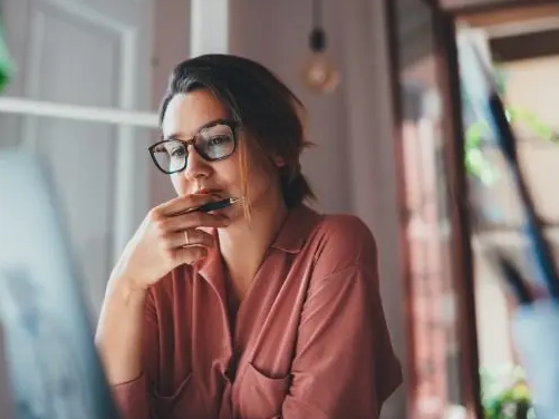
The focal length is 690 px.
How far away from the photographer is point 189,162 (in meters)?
0.65

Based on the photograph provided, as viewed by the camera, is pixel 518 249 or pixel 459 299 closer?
pixel 518 249

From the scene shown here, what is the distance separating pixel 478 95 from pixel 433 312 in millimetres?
1071

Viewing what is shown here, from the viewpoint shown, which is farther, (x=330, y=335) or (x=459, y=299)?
(x=459, y=299)

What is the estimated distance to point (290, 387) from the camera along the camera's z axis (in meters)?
0.63

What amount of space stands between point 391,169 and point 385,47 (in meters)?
0.54

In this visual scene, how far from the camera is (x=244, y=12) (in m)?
1.07

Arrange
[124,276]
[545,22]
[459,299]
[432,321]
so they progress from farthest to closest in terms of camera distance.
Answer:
[545,22]
[459,299]
[432,321]
[124,276]

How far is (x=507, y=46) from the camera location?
86.8 inches

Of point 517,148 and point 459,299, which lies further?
point 459,299

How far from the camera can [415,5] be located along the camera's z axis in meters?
2.13

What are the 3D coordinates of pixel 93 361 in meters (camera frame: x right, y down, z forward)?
(-0.10, 0.08, 0.37)

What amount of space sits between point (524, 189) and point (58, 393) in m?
0.31

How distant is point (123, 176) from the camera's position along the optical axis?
0.78m

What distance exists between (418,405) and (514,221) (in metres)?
0.83

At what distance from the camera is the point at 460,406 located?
1.59 metres

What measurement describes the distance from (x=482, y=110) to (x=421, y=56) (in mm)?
1630

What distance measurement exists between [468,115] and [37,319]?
1781 mm

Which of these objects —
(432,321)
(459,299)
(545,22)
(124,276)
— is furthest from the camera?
(545,22)

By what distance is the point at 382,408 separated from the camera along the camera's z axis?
2.51 feet

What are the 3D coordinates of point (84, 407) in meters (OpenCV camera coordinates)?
(-0.11, 0.11, 0.37)

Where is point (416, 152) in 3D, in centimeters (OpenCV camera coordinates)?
(36, -15, 187)

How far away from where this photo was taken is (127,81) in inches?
32.7
